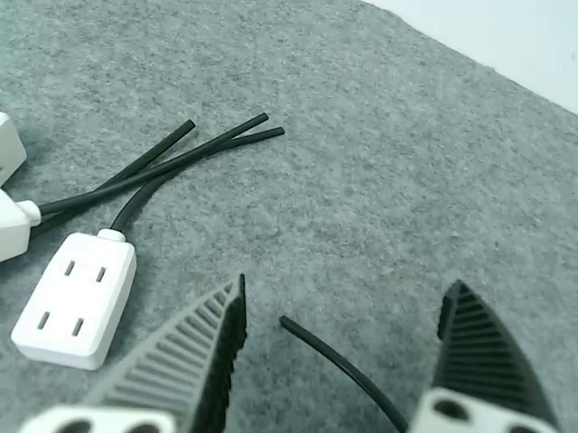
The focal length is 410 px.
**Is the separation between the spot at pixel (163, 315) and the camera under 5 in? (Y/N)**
N.

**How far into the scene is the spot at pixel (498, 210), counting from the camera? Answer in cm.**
23 cm.

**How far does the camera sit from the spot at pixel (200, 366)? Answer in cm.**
9 cm.

